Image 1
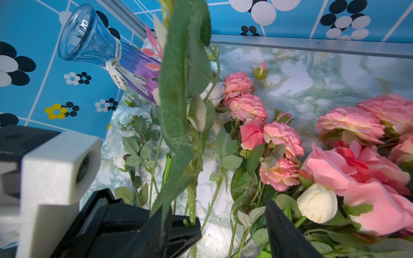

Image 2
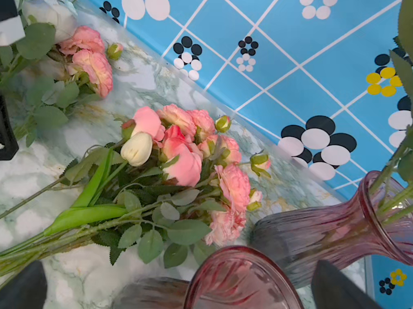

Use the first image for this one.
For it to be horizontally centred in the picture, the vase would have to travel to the right.
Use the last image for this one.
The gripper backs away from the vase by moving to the left.
